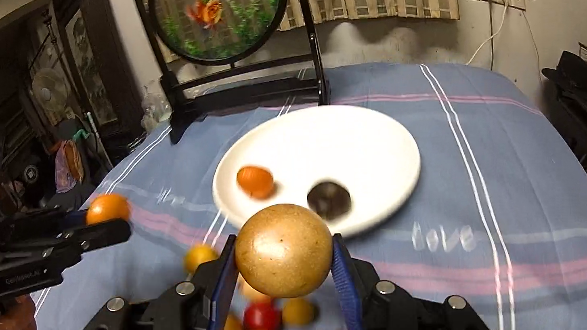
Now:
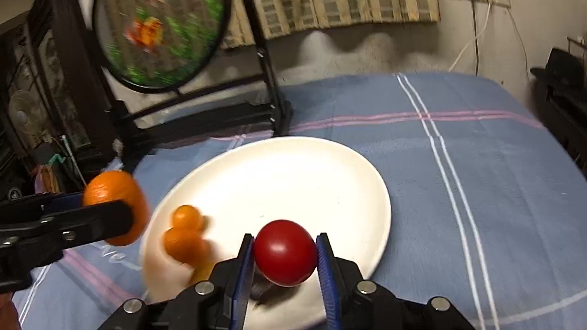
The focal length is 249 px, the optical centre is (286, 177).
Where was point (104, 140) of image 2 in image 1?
[132, 116]
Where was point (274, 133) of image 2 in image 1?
[320, 104]
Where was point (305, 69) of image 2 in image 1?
[333, 57]
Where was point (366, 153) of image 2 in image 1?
[400, 120]
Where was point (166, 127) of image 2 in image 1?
[214, 97]
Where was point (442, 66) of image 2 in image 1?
[460, 61]
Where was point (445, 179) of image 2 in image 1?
[458, 142]
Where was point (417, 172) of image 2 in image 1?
[437, 136]
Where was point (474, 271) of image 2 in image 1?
[482, 204]
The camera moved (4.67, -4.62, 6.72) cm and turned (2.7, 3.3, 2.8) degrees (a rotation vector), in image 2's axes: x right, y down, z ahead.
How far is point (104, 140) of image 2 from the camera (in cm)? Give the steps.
Match in image 1: (132, 116)
Lens distortion: too large to triangulate
Estimated depth ≈ 123.4 cm
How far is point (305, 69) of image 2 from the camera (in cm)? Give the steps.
Match in image 1: (333, 57)
Lens distortion: too large to triangulate
Estimated depth ≈ 97.1 cm
